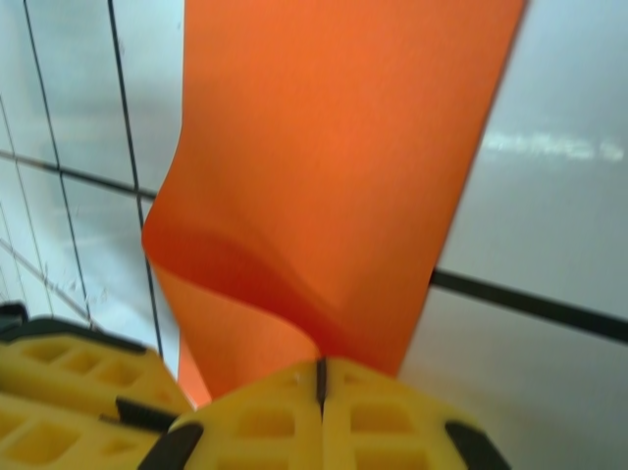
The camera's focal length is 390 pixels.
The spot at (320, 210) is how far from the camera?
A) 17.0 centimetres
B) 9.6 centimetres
B)
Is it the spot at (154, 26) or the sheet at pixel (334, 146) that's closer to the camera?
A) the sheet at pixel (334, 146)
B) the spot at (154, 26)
A)
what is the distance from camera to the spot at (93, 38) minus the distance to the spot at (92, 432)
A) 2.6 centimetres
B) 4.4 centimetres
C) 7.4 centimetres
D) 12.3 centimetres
C)
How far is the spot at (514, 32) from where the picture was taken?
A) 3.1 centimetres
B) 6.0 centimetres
B)
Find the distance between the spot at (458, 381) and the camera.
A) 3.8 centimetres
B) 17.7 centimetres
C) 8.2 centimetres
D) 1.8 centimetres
C)
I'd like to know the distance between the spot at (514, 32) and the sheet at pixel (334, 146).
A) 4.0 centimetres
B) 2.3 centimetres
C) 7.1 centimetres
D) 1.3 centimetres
A)
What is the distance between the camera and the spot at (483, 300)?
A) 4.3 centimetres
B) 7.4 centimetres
B)
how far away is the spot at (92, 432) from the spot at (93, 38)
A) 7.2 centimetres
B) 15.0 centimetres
B)
